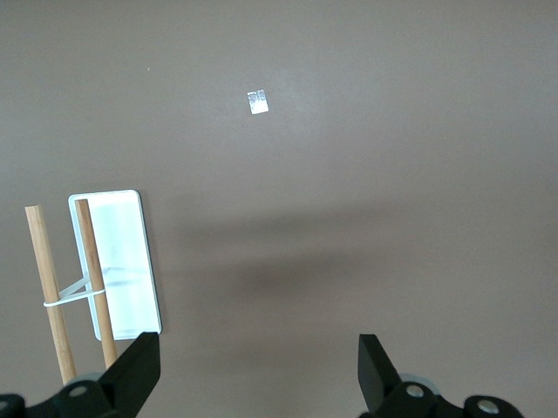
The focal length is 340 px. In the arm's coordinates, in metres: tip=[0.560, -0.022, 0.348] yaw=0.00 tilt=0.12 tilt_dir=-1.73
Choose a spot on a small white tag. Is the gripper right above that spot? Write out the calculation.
Small white tag: at (256, 97)
Spot straight below the gripper: (279, 206)
Gap right in the image ≈ -0.029 m
Gap up in the image ≈ 0.158 m
Image right, in the arm's axes = (cos(yaw), sin(yaw)) = (cos(0.00), sin(0.00)) = (1.000, 0.000)
Image up, in the arm's axes = (-sin(yaw), cos(yaw)) = (0.000, 1.000)
Move = gap right × image right + gap up × image up = -0.029 × (1.000, 0.000) + 0.158 × (0.000, 1.000) = (-0.029, 0.158) m
Target = tip + move = (0.560, -0.022) + (-0.029, 0.158) = (0.531, 0.136) m
Length of the move = √((-0.029)² + 0.158²) = 0.161 m
Lined up (within 0.02 m)? 0.161 ≥ 0.02, so no
